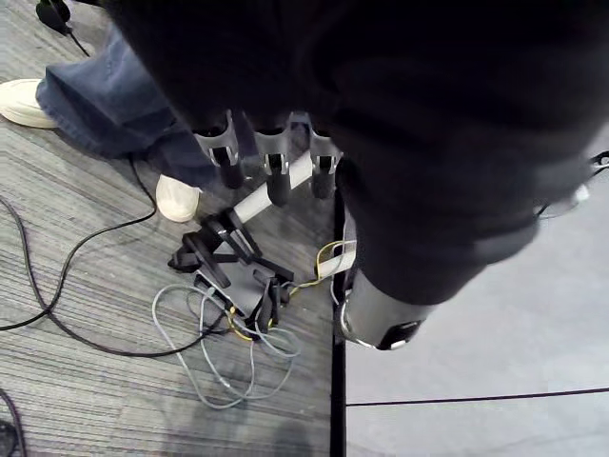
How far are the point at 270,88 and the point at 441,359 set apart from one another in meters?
0.785

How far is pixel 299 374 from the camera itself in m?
0.798

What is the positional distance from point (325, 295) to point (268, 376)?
0.371 meters

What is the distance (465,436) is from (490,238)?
0.721 metres

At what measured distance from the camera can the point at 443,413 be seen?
25.40 inches

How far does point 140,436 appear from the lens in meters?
0.498

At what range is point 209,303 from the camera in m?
0.682

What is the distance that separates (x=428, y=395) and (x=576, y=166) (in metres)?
0.761

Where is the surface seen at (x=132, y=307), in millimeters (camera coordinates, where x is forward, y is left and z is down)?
(563, 355, 131)

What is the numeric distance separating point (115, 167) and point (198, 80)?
73.9 centimetres

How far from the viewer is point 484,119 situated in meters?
0.051

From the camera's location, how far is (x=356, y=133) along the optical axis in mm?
64

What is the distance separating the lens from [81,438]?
17.39 inches

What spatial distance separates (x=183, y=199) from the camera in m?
0.722

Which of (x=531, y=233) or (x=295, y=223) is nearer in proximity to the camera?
(x=531, y=233)

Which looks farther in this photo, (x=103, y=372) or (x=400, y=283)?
(x=103, y=372)

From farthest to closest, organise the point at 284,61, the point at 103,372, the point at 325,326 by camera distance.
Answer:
the point at 325,326, the point at 103,372, the point at 284,61

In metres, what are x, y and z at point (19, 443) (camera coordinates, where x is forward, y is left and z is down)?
(0.389, 0.416, 0.285)

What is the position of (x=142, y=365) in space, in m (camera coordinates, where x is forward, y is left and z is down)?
(0.539, 0.322, 0.233)

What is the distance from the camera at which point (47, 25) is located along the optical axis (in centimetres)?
63.6

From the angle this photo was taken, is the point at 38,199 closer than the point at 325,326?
Yes

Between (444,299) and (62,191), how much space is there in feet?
2.350

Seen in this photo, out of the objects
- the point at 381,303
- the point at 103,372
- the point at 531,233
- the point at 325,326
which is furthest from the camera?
the point at 325,326
